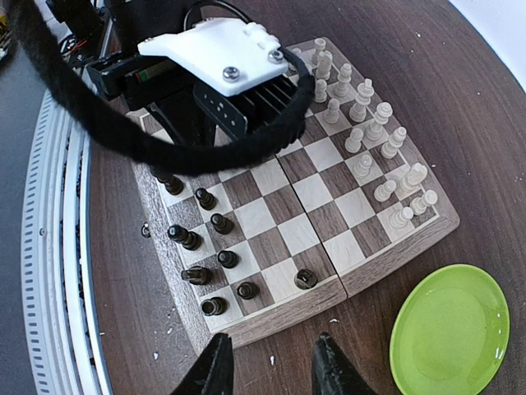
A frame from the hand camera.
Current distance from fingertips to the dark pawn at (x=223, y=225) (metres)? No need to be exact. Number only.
0.15
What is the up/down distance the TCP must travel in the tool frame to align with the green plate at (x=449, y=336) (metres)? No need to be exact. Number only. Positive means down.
+0.13
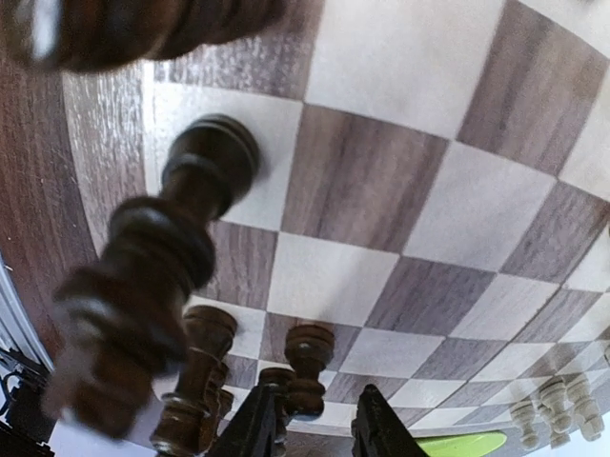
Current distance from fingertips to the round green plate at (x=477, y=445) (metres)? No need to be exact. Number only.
0.28
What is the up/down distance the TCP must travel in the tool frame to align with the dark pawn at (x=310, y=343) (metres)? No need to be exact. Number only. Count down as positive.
-0.02
